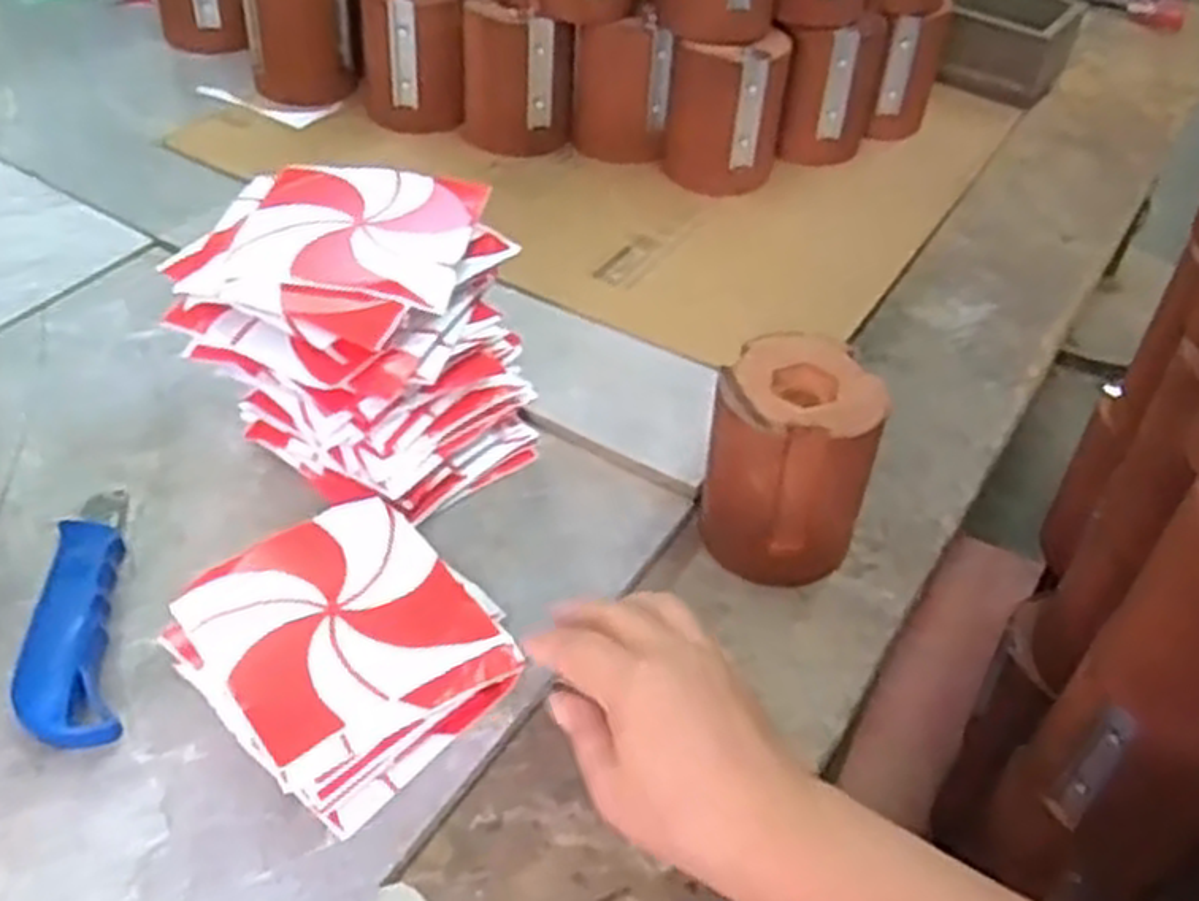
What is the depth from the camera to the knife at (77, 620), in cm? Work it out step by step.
Edge pixels: (90, 497), (83, 748)
True size across the view ~ 11.1 cm
Size in pixels = sqrt((90 - 83)**2 + (748 - 497)**2) = 251 px
Focal length ~ 1110 px
Distance from the camera = focal length * true size / size in pixels = 1110 * 11.1 / 251 = 49.1 cm
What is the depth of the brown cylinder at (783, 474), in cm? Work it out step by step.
Edge pixels: (794, 333), (794, 586)
True size across the view ~ 12.4 cm
Size in pixels = 586 - 333 = 253 px
Distance from the camera = focal length * true size / size in pixels = 1110 * 12.4 / 253 = 54.4 cm
